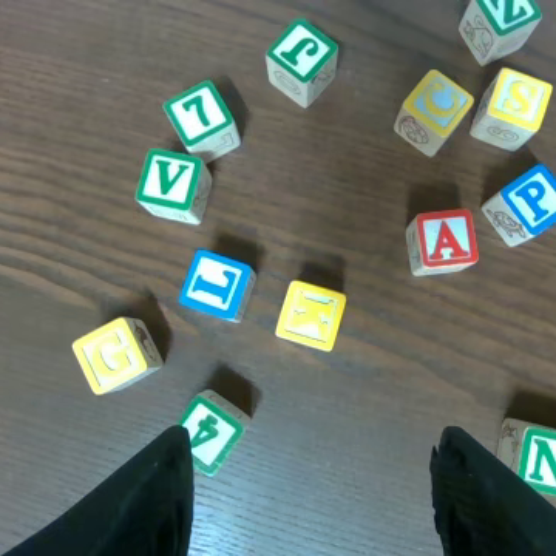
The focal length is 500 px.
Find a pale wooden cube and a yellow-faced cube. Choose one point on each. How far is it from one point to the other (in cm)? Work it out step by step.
Pale wooden cube: pixel (513, 105), depth: about 27.2 cm
Yellow-faced cube: pixel (115, 349), depth: about 25.4 cm
Offset in the image plane: about 24.7 cm
Depth offset = 27.2 - 25.4 = 1.8 cm
Total distance = sqrt(offset in the image plane^2 + depth offset^2) = sqrt(24.7^2 + 1.8^2) = 24.8 cm
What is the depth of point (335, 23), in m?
0.311
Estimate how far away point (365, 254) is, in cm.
29.2
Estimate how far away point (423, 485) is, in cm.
27.5
